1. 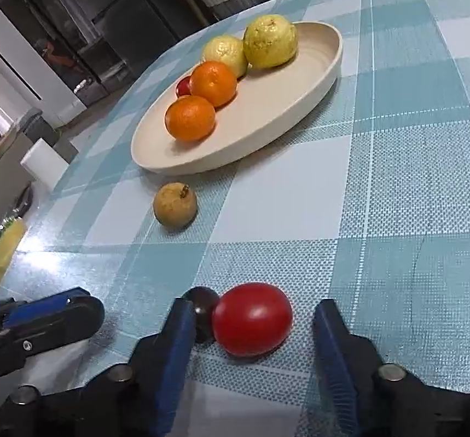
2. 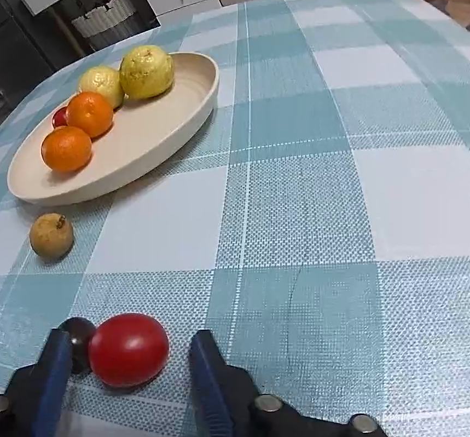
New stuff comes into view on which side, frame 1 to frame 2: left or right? right
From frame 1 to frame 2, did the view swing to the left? no
